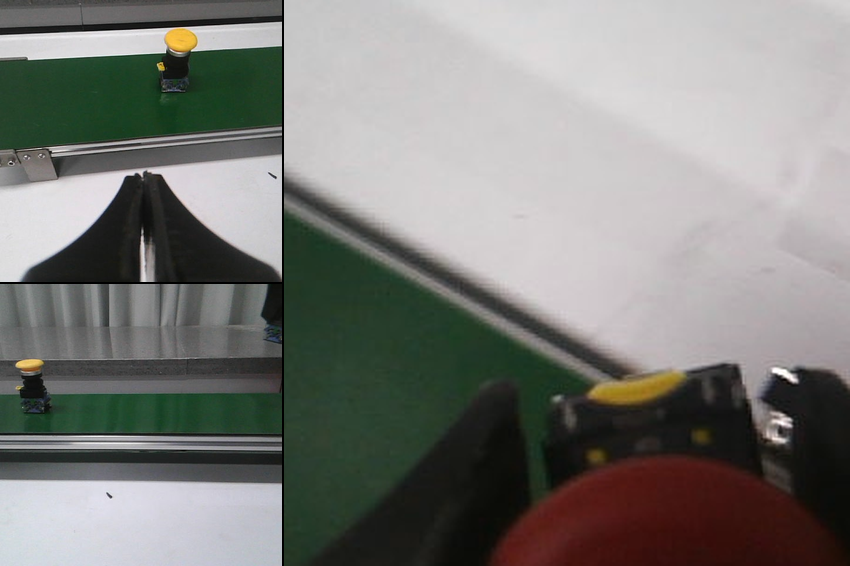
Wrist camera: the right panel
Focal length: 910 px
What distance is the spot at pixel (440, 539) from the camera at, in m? 0.081
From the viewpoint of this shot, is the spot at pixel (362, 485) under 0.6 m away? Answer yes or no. yes
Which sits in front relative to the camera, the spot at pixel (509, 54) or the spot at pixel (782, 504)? spot at pixel (782, 504)
